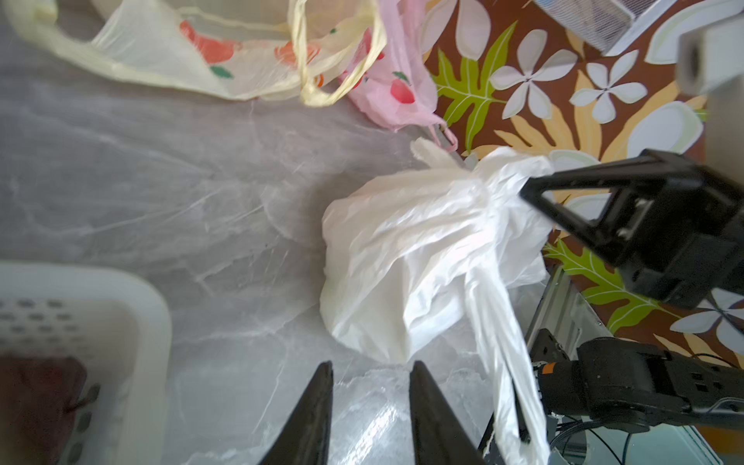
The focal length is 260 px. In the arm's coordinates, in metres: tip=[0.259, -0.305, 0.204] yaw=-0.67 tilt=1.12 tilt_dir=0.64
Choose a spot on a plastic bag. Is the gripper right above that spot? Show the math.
Plastic bag: at (435, 236)
Going straight down, the gripper lands at: (268, 400)
Error right in the image ≈ 0.066 m
Error up in the image ≈ 0.089 m
Image right, in the arm's axes = (cos(yaw), sin(yaw)) = (cos(-0.67), sin(-0.67)) = (0.784, -0.621)
Image up, in the arm's axes = (-sin(yaw), cos(yaw)) = (0.621, 0.784)
Move = error right × image right + error up × image up = 0.066 × (0.784, -0.621) + 0.089 × (0.621, 0.784) = (0.107, 0.029) m
Goal = tip + move = (0.259, -0.305) + (0.107, 0.029) = (0.366, -0.276) m
Length of the move = √(0.107² + 0.029²) = 0.111 m
Lined up (within 0.02 m)? 0.111 ≥ 0.02, so no
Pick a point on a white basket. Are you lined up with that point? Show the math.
White basket: at (89, 314)
Going straight down, the gripper lands at: (268, 400)
Error right in the image ≈ -0.118 m
Error up in the image ≈ 0.033 m
Image right, in the arm's axes = (cos(yaw), sin(yaw)) = (cos(-0.67), sin(-0.67)) = (0.784, -0.621)
Image up, in the arm's axes = (-sin(yaw), cos(yaw)) = (0.621, 0.784)
Move = error right × image right + error up × image up = -0.118 × (0.784, -0.621) + 0.033 × (0.621, 0.784) = (-0.072, 0.099) m
Goal = tip + move = (0.259, -0.305) + (-0.072, 0.099) = (0.187, -0.206) m
Length of the move = √((-0.072)² + 0.099²) = 0.122 m
Lined up (within 0.02 m)? 0.122 ≥ 0.02, so no
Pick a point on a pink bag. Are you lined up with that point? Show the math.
Pink bag: at (393, 94)
Going straight down, the gripper lands at: (268, 400)
Error right in the image ≈ 0.107 m
Error up in the image ≈ 0.422 m
Image right, in the arm's axes = (cos(yaw), sin(yaw)) = (cos(-0.67), sin(-0.67)) = (0.784, -0.621)
Image up, in the arm's axes = (-sin(yaw), cos(yaw)) = (0.621, 0.784)
Move = error right × image right + error up × image up = 0.107 × (0.784, -0.621) + 0.422 × (0.621, 0.784) = (0.346, 0.264) m
Goal = tip + move = (0.259, -0.305) + (0.346, 0.264) = (0.605, -0.041) m
Length of the move = √(0.346² + 0.264²) = 0.435 m
Lined up (within 0.02 m)? 0.435 ≥ 0.02, so no
